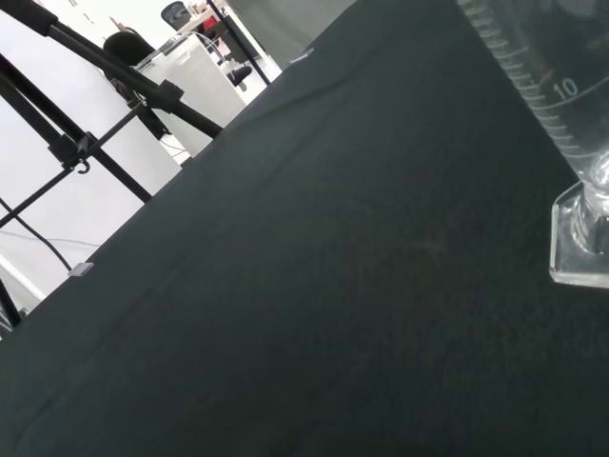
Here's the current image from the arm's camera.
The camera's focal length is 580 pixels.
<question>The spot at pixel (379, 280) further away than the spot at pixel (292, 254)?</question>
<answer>no</answer>
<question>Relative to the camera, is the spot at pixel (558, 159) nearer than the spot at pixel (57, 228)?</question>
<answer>yes</answer>
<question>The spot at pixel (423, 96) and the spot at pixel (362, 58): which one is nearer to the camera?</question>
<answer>the spot at pixel (423, 96)</answer>
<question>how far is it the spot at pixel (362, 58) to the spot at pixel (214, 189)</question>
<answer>around 8.5 inches</answer>
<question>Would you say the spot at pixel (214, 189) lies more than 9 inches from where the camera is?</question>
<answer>yes</answer>
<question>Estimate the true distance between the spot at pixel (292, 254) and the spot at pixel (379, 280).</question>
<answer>around 3.5 inches</answer>
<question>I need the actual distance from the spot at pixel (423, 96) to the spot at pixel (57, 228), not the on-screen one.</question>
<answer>around 90.9 inches</answer>
